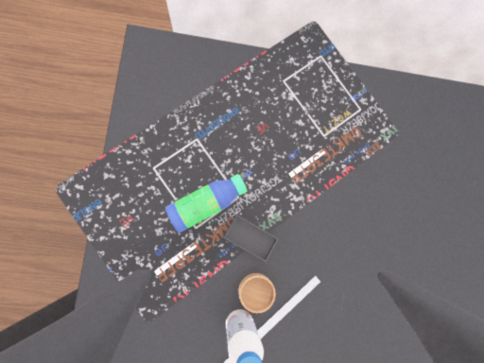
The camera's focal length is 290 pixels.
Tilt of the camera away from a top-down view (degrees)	8°
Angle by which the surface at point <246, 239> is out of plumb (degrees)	90°
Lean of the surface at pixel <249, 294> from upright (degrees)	90°
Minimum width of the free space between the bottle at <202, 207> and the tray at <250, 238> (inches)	0.8 in
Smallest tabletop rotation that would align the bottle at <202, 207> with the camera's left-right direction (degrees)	28°
